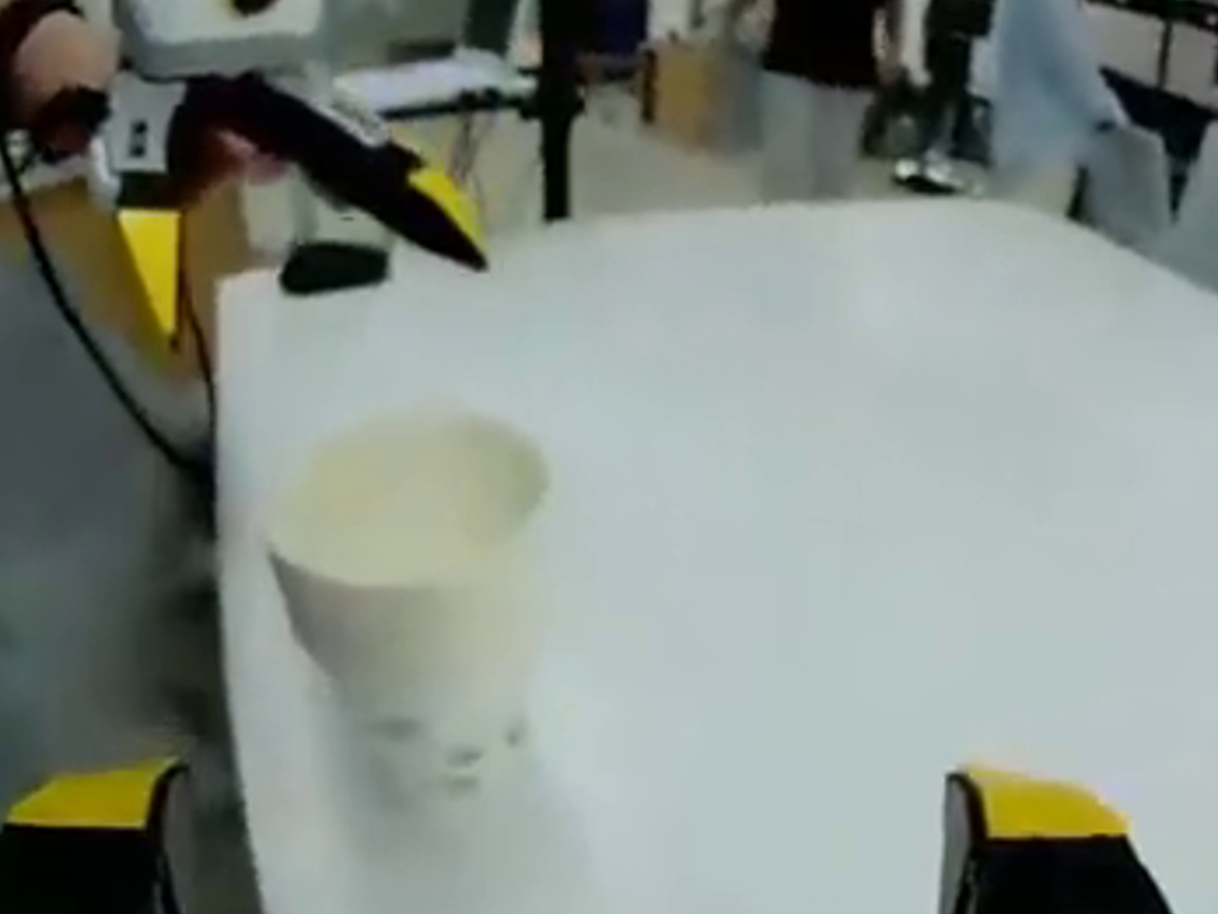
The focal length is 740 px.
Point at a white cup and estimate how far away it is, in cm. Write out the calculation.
Location: (400, 544)
Endpoints: (283, 593), (538, 610)
Size in pixels = sqrt((538 - 283)^2 + (610 - 593)^2) = 256 px
Actual size ≈ 6.1 cm
Depth = focal length * actual size / size in pixels = 740 * 6.1 / 256 = 17.6 cm
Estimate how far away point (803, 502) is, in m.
0.349
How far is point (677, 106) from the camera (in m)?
4.861
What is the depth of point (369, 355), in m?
0.486
